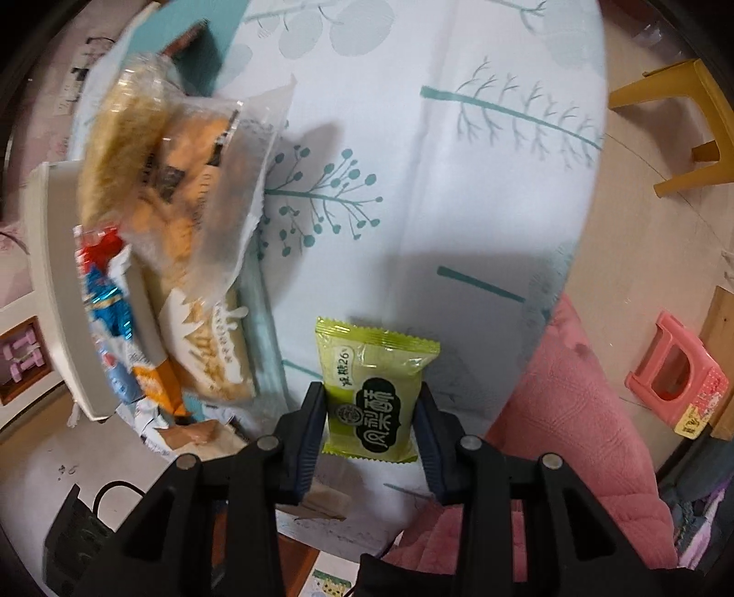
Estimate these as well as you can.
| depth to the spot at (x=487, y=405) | 6 in |
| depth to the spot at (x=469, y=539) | 2 in |
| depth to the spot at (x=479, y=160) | 4 in |
